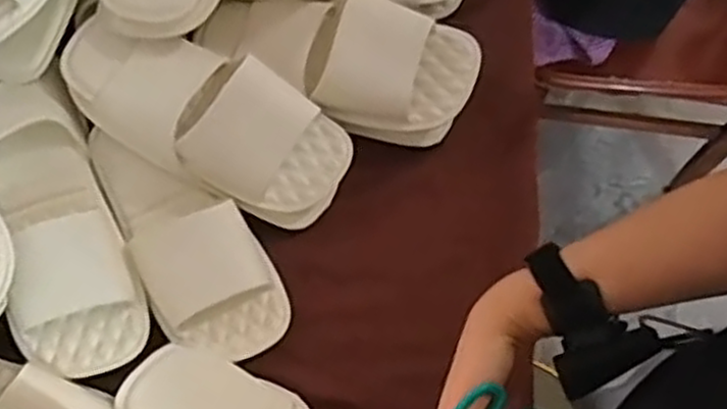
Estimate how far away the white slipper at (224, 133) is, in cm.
65.0
